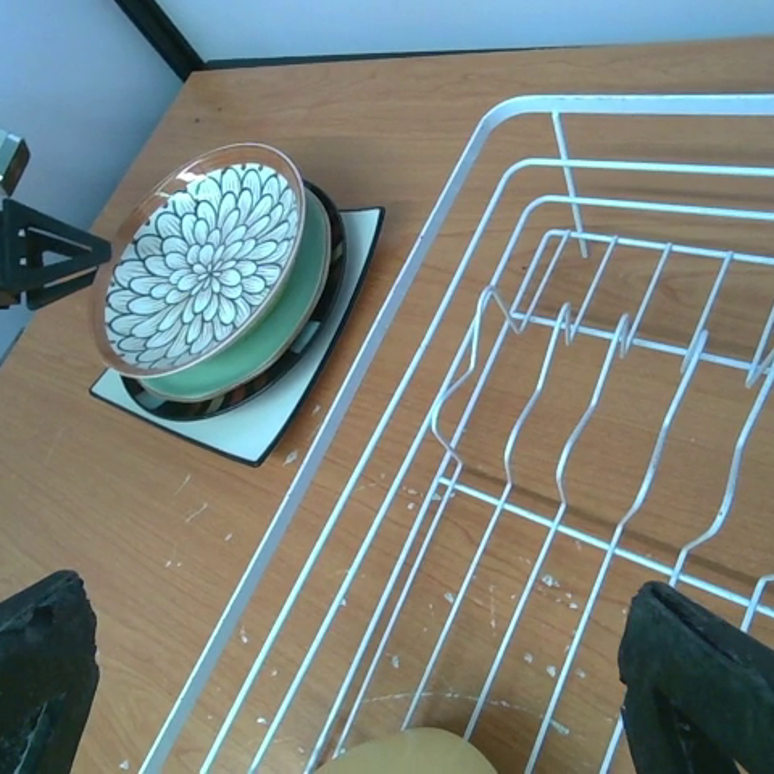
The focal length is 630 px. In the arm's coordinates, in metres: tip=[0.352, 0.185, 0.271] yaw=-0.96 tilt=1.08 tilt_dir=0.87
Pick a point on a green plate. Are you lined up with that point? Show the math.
Green plate: at (265, 328)
Going straight down, the gripper lands at: (603, 706)
Offset right in the picture ≈ -0.166 m
Offset up in the picture ≈ 0.235 m
Picture right, in the arm's axes = (cos(yaw), sin(yaw)) = (cos(-0.96), sin(-0.96)) = (0.574, -0.819)
Picture up, in the arm's axes = (-sin(yaw), cos(yaw)) = (0.819, 0.574)
Move = offset right * picture right + offset up * picture up = -0.166 * (0.574, -0.819) + 0.235 * (0.819, 0.574) = (0.097, 0.271) m
New position = tip + move = (0.352, 0.185) + (0.097, 0.271) = (0.449, 0.456) m
Length of the move = sqrt(0.097^2 + 0.271^2) = 0.288 m
Lined up (within 0.02 m)? 0.288 >= 0.02, so no
